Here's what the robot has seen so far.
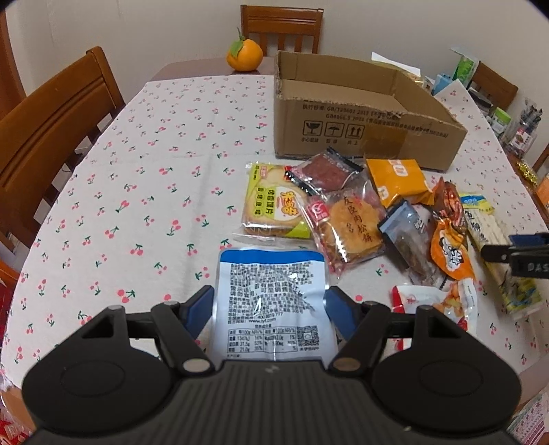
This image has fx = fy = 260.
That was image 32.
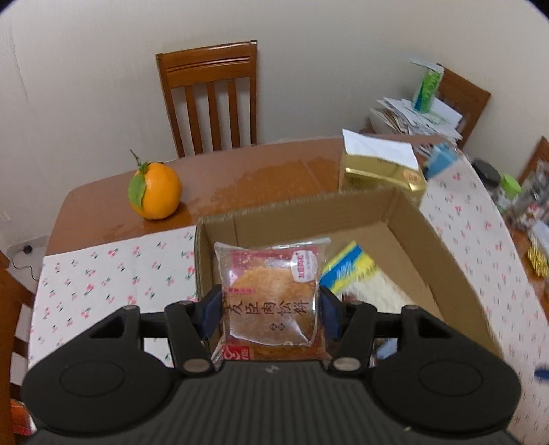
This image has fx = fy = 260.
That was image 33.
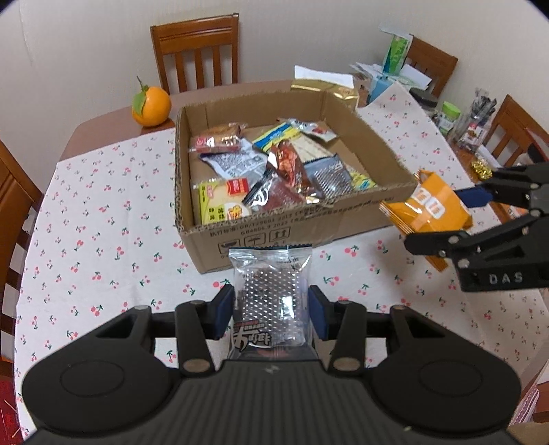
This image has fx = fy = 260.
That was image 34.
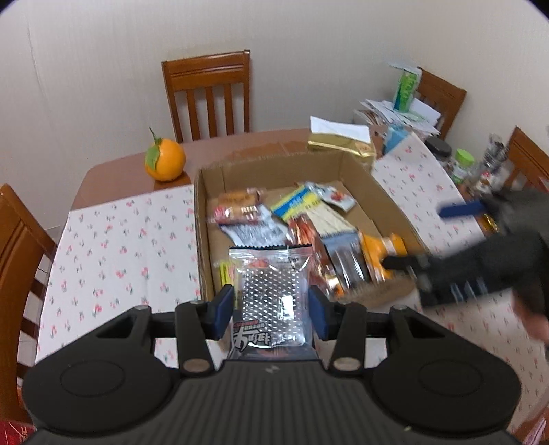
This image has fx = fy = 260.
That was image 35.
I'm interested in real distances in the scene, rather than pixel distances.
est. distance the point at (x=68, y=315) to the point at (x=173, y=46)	1.103 m
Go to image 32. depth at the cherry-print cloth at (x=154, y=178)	0.269 m
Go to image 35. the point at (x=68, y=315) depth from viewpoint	0.261 m
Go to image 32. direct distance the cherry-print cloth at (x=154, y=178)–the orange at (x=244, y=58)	0.367 m
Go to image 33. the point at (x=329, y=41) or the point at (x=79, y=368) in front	the point at (x=79, y=368)
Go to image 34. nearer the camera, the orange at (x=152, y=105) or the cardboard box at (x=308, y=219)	the cardboard box
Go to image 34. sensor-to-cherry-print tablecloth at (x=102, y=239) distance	0.279 m
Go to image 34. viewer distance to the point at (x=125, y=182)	0.339 m
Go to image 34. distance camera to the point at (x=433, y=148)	0.425 m
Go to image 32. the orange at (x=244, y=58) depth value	0.454 m
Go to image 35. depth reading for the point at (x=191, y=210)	0.404 m
